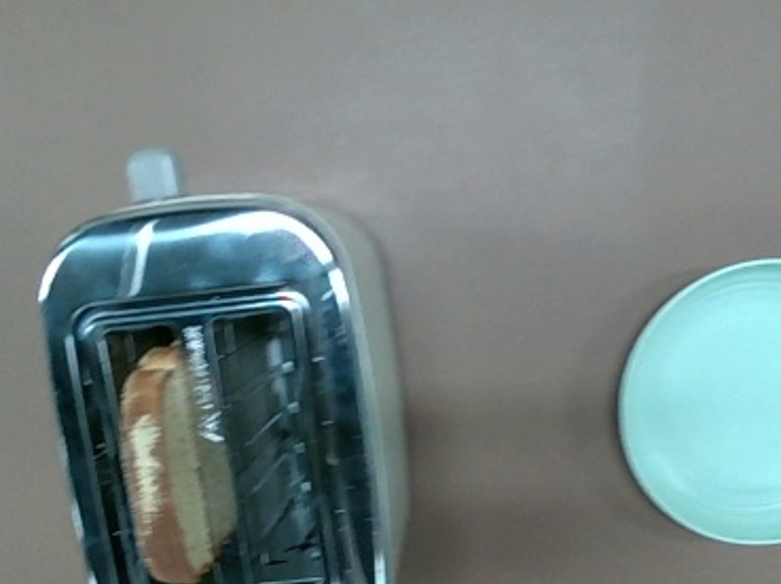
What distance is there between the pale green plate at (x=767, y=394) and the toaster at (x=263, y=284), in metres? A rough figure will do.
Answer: 0.36 metres
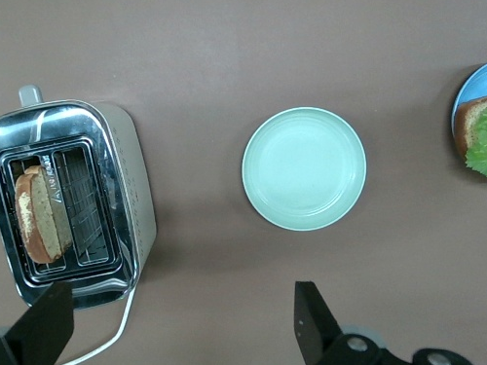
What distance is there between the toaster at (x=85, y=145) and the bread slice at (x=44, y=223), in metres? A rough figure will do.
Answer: 0.10 metres
